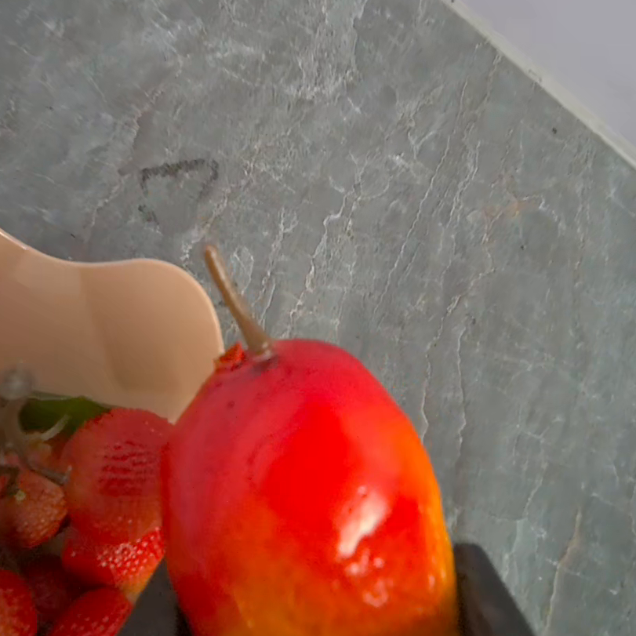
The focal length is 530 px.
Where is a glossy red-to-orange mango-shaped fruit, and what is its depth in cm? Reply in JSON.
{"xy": [307, 540], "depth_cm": 6.9}
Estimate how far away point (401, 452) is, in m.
0.077
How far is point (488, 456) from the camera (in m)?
0.276
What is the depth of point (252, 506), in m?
0.070
